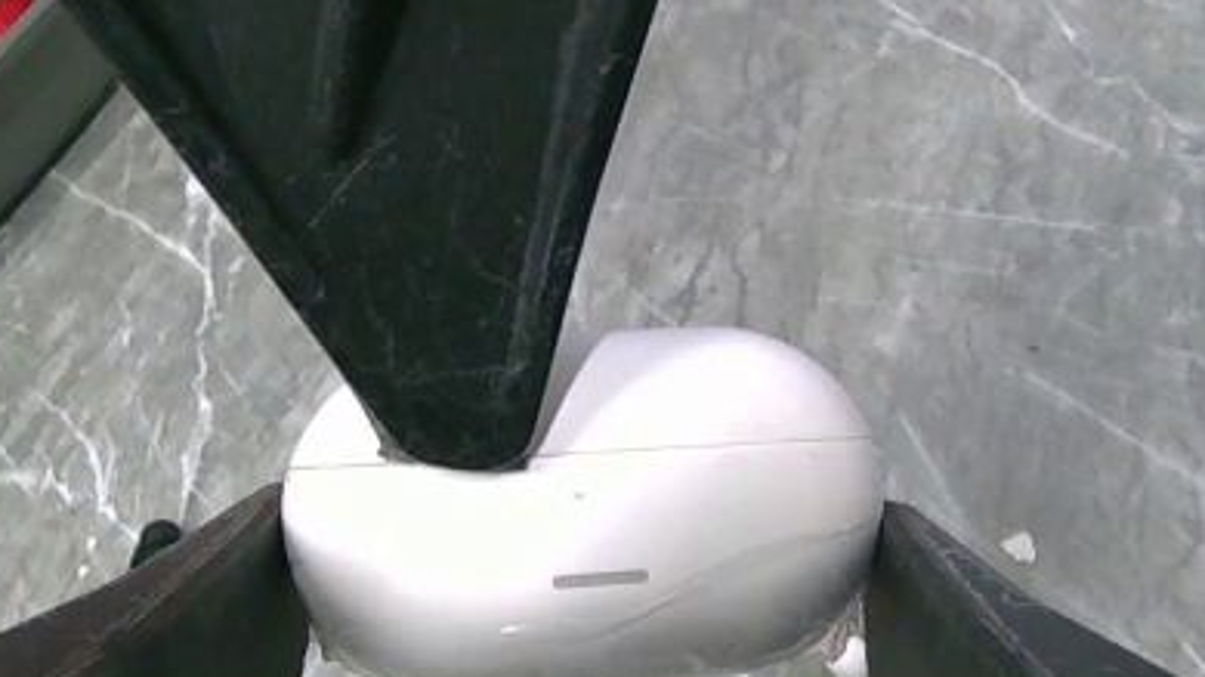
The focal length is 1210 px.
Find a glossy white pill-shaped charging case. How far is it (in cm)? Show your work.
Position in the image: (591, 511)
Opposite edges: (286, 535), (880, 485)
Apparent size = √((880 − 286)² + (535 − 485)²) = 596 px
True size ≈ 6.4 cm
Distance = focal length × true size ÷ apparent size = 1210 × 6.4 ÷ 596 = 13.0 cm
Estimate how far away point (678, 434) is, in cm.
12.7
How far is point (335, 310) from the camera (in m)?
0.11
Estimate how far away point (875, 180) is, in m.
0.42
